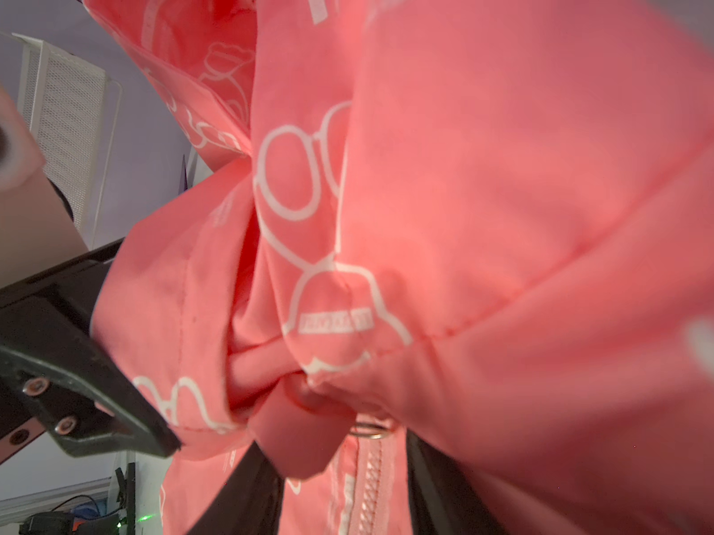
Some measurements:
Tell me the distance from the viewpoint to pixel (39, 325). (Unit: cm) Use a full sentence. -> The distance between the lens and pixel (39, 325) is 10.5 centimetres.
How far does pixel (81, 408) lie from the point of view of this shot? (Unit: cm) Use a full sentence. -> From where the picture was taken, pixel (81, 408) is about 12.1 centimetres away.
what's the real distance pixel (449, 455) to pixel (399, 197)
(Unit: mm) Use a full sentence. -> A string stretched from pixel (449, 455) to pixel (399, 197) would measure 61 millimetres.
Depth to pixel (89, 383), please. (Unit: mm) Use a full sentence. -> Pixel (89, 383) lies at roughly 94 millimetres from the camera.
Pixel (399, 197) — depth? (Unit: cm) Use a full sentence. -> Pixel (399, 197) appears at a camera distance of 6.9 centimetres.
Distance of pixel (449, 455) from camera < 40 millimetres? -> No.
